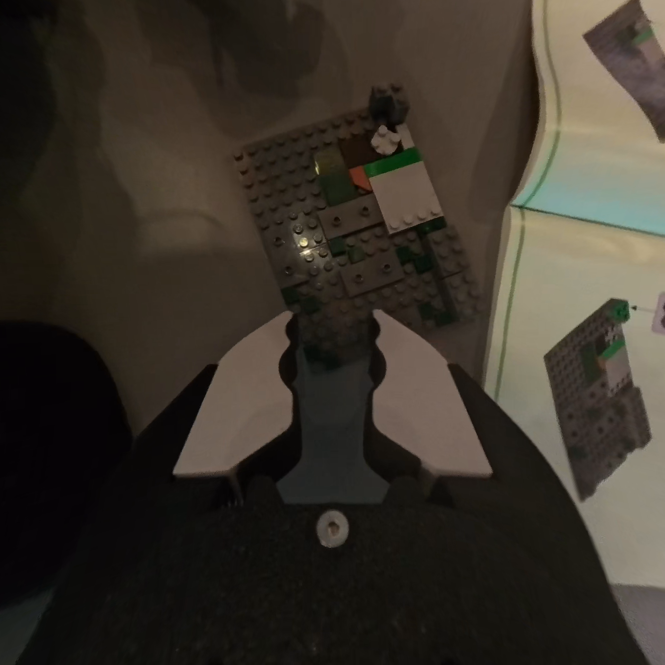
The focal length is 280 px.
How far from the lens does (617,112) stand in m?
0.145

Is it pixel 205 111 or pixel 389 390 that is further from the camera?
pixel 205 111

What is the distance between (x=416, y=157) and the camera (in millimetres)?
153

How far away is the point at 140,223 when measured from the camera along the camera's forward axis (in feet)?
0.483

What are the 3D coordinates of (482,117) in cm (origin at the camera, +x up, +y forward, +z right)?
(12.4, 16.1, 8.7)

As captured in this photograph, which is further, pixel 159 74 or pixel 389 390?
pixel 159 74

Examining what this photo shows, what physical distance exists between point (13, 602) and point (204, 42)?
0.287m

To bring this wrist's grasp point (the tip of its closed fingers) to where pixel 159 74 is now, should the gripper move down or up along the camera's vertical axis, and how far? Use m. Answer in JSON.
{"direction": "up", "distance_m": 0.131}

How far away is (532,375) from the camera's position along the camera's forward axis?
155 mm

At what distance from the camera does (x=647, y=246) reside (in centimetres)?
16.1

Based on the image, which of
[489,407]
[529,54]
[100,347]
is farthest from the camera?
[529,54]

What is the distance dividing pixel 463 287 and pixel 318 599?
0.141m

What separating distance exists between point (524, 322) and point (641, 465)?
10.4 centimetres

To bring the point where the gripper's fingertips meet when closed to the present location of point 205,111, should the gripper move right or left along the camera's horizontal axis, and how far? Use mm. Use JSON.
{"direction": "left", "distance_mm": 69}

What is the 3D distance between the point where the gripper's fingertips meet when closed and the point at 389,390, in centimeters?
6.9

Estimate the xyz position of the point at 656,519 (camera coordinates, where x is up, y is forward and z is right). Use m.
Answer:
(-0.105, 0.156, 0.182)

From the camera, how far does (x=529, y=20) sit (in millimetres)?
165

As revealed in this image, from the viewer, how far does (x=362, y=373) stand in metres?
0.151

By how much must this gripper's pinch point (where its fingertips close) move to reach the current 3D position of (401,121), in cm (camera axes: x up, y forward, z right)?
(10.7, 0.8, 3.8)

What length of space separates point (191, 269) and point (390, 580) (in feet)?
0.499

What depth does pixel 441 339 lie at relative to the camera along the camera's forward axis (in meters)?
0.155

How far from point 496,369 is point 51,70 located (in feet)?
0.940

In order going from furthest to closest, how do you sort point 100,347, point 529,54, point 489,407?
point 529,54 > point 100,347 > point 489,407

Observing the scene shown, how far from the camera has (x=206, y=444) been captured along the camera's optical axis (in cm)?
6.8

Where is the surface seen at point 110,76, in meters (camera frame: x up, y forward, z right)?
(0.137, 0.149, -0.118)

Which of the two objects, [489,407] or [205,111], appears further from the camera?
[205,111]

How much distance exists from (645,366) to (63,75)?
356mm
